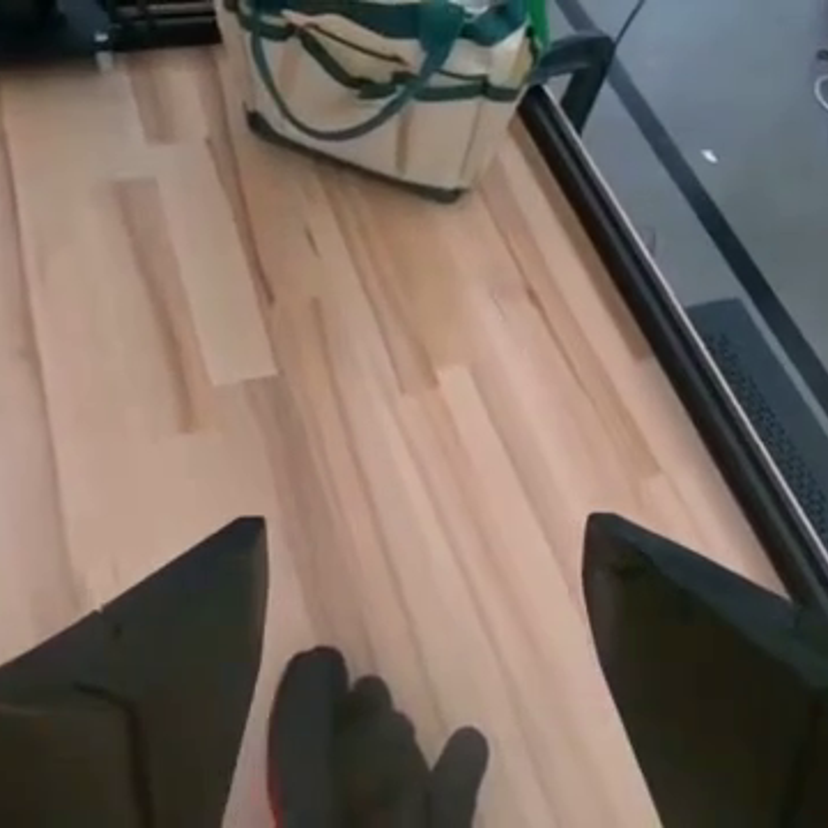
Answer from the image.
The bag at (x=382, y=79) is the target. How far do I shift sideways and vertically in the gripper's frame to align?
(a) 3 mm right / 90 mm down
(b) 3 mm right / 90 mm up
(b)
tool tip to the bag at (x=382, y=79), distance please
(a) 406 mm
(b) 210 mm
(a)
